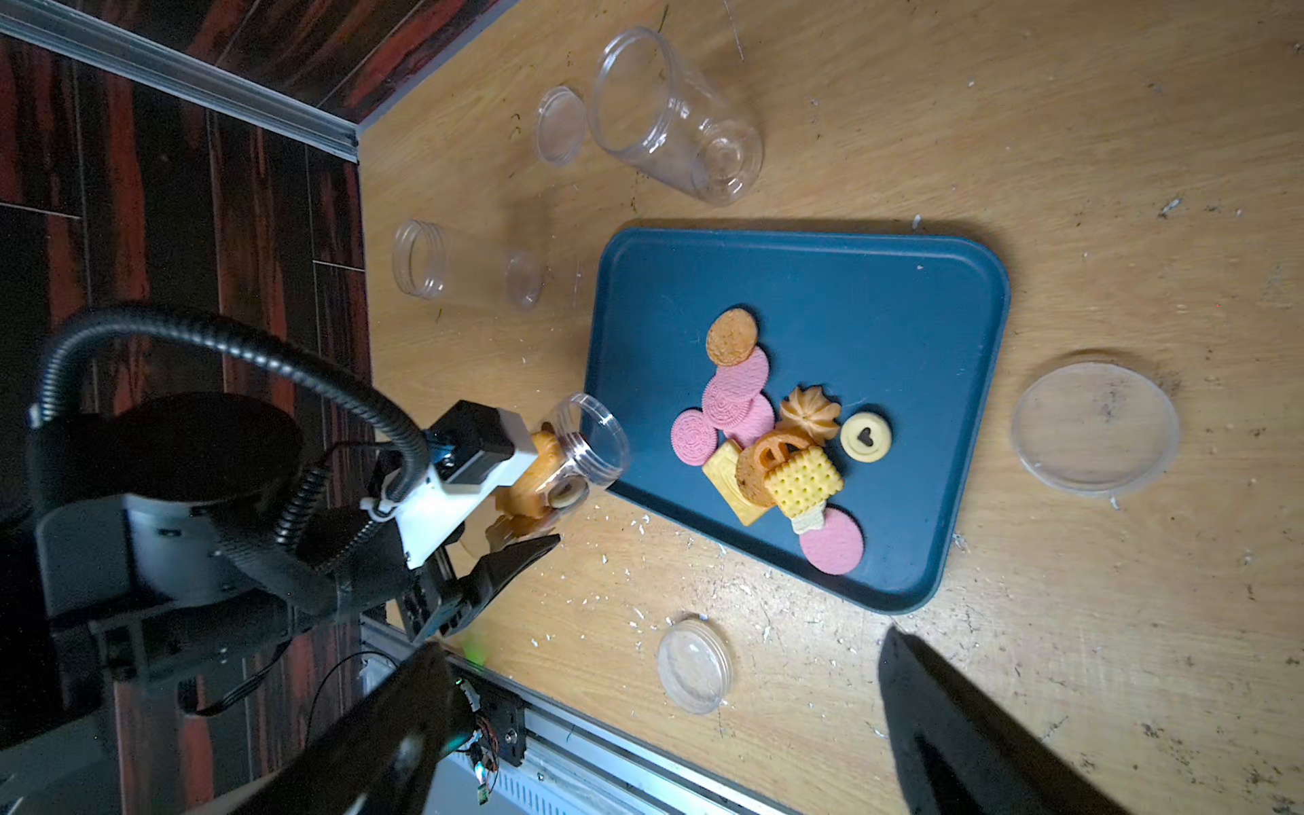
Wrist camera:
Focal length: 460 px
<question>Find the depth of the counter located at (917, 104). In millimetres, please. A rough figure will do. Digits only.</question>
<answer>279</answer>
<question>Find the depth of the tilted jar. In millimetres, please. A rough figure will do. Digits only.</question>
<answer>302</answer>
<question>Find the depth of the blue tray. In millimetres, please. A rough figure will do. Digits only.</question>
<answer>292</answer>
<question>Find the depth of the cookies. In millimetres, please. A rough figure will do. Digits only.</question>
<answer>315</answer>
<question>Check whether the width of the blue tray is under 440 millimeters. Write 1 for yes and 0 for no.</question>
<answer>1</answer>
